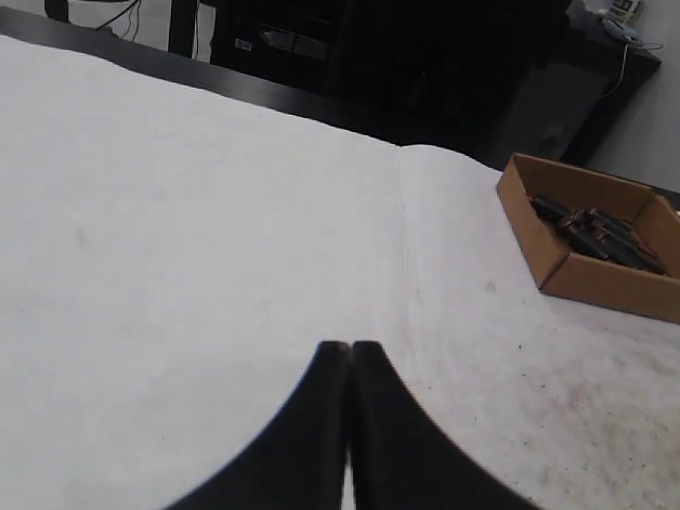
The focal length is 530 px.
Estimate the real-world distance between point [136, 369] and point [580, 92]. Roughly is fine.

1.56 meters

Which sits further from the lens, point [580, 92] or point [566, 458]?

point [580, 92]

Is point [136, 369] farther from the camera than point [658, 295]? (yes/no)

no

Can you tell how far point [663, 25] is from the camera? Roughly is fine.

1.28 meters

Measure how much further back point [247, 128] is relative to point [31, 261]. Roughly is fine.

0.18 meters

Length of the straight line joining point [658, 295] and point [247, 128]? Roughly is fine.

0.36 meters

